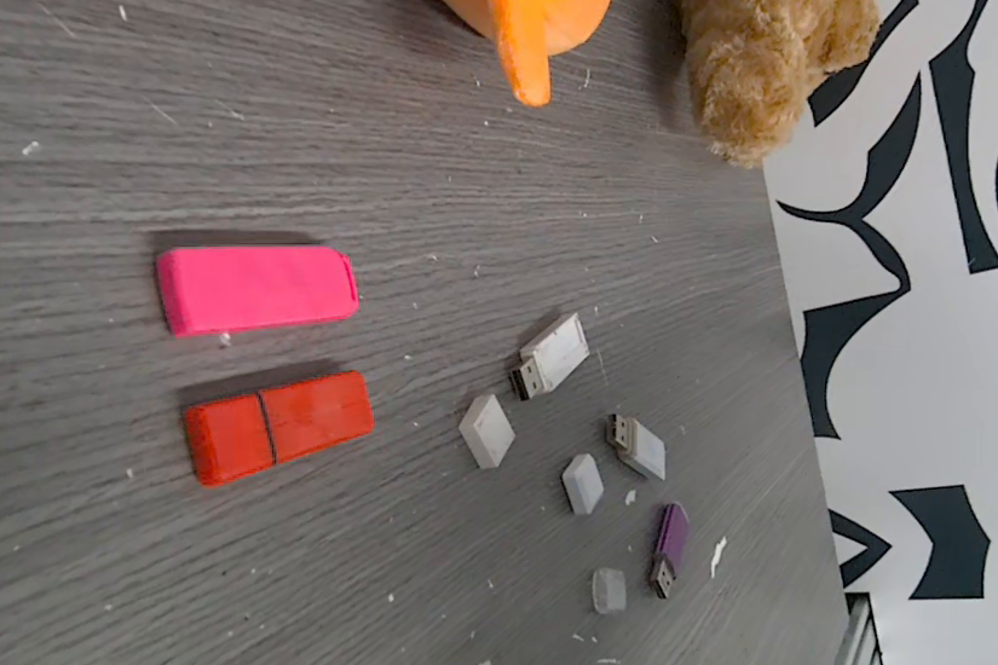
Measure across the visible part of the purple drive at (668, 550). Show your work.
Actual span ≈ 4.7 cm
Edges: (659, 595), (678, 504)
Span in pixels = sqrt((678 - 659)^2 + (595 - 504)^2) = 93 px
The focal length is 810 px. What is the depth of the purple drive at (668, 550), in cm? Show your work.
Depth = focal length * actual span / span in pixels = 810 * 4.7 / 93 = 40.9 cm
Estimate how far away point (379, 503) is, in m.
0.232
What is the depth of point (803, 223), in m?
0.727
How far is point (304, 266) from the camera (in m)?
0.207
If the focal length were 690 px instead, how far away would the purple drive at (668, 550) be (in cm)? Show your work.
Depth = focal length * actual span / span in pixels = 690 * 4.7 / 93 = 34.9 cm
